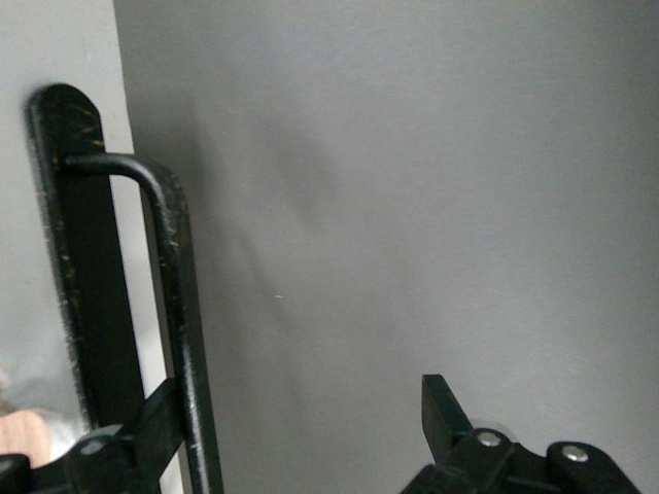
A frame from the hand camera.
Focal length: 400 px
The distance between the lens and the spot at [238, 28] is 25 centimetres.
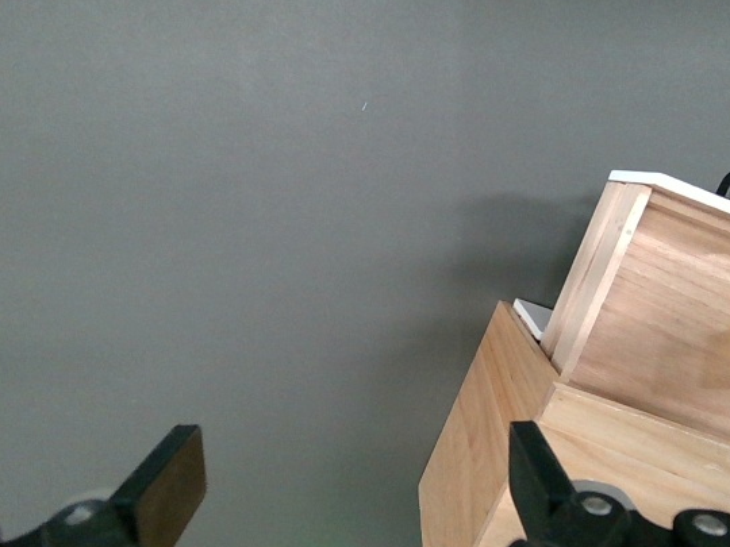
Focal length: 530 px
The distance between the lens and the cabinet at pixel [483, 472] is 45 centimetres.
